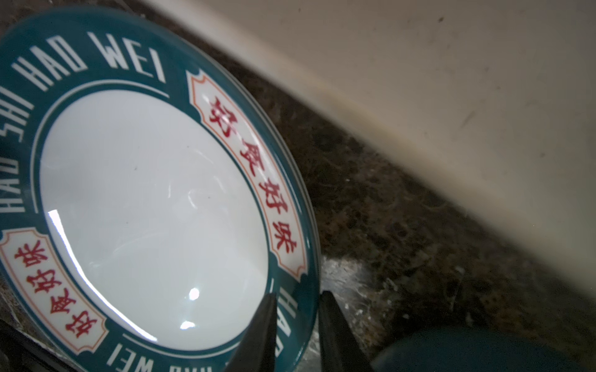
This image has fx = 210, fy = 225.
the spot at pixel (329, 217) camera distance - 107 millimetres.
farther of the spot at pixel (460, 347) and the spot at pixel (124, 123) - The spot at pixel (124, 123).
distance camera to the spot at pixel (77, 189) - 116 millimetres.
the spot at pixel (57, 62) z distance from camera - 87 millimetres.
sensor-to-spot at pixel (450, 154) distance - 86 millimetres.
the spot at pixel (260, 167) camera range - 82 millimetres.
